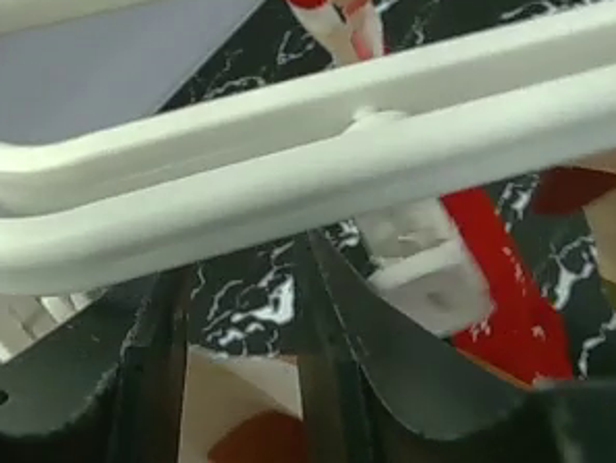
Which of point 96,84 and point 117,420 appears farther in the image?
point 96,84

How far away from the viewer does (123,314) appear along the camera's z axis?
0.334 ft

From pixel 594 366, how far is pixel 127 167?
0.50m

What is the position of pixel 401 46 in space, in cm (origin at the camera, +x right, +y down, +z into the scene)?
(8.4, -16.7, 72.7)

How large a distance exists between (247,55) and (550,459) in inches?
29.94

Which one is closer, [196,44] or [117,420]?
[117,420]

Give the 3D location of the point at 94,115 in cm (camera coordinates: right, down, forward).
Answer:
(-20.9, -11.3, 77.6)

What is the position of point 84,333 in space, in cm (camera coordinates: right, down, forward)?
(-2.6, 1.2, 9.5)

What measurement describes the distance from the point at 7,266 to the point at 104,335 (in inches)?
0.92

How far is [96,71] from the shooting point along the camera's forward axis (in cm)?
74.9

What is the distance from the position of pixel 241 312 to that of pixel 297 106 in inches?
21.30

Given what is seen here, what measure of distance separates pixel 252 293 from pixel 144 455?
1.846ft

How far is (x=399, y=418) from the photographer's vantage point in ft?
0.22

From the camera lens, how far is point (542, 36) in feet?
0.40

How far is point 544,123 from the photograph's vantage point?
12.0 centimetres

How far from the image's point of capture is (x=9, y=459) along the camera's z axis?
45 mm

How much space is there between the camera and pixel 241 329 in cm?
64.2

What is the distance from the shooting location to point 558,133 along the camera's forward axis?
0.12 metres

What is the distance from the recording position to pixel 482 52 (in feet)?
0.39
